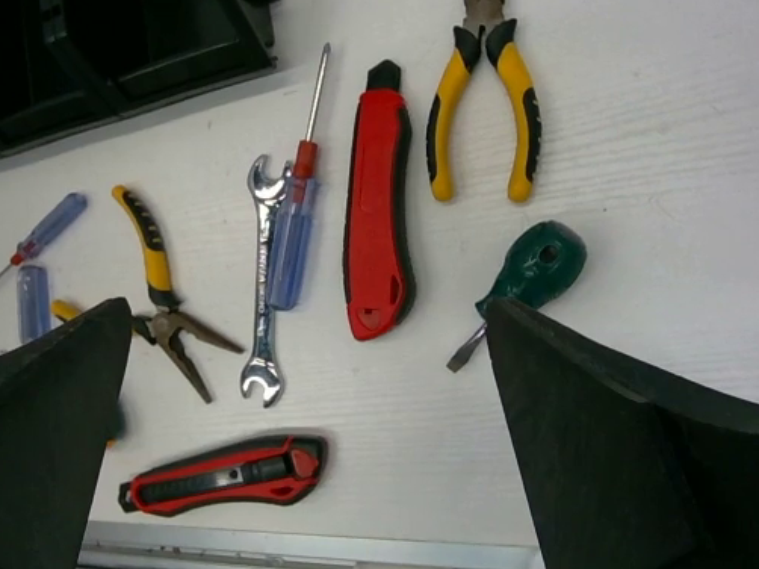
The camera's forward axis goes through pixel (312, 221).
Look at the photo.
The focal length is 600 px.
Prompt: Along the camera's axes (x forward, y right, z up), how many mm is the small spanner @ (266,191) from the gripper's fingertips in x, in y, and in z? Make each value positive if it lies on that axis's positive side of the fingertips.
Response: 229, -27, 43

